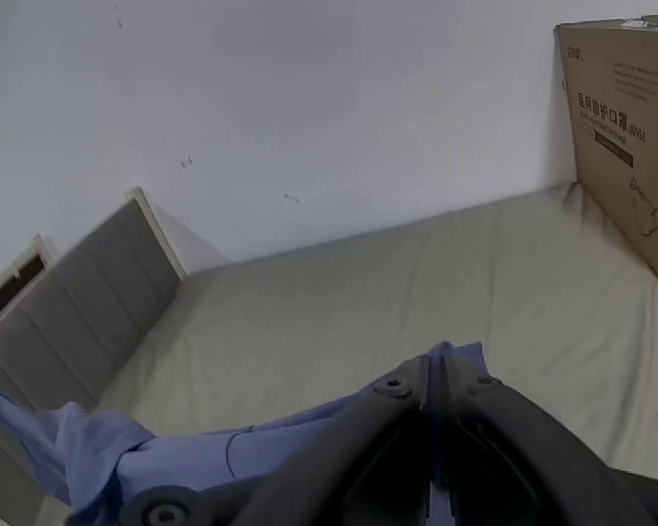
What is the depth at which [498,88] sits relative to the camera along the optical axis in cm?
90.2

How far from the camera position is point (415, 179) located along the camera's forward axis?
3.641 ft

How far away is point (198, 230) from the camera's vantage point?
4.599ft

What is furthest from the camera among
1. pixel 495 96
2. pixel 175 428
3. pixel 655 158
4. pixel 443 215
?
pixel 443 215

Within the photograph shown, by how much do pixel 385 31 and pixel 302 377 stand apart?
0.88 m

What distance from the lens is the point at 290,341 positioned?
0.91m

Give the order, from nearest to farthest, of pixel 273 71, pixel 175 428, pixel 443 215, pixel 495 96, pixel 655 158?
pixel 655 158 < pixel 175 428 < pixel 495 96 < pixel 273 71 < pixel 443 215

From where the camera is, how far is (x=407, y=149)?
1065 mm

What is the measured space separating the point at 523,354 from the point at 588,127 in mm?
632

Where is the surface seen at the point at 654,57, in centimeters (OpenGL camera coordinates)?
(50.3, 32.1, -37.7)

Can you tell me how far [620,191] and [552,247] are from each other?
217 millimetres

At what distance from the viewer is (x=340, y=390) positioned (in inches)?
28.45

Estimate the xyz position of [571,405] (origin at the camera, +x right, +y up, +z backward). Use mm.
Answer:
(349, -238, -479)

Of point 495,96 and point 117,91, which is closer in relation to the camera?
point 495,96

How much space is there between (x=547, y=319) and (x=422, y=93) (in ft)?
2.28

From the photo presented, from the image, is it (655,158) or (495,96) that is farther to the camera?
(495,96)

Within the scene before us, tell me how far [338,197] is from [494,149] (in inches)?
20.06

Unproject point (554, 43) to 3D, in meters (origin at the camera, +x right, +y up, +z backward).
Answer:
(0.594, 0.601, -0.783)

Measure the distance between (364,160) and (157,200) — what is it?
31.92 inches

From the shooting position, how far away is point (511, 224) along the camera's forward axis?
3.073 ft

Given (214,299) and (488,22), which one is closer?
(488,22)

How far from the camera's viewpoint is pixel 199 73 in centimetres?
107.2

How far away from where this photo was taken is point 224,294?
1232mm
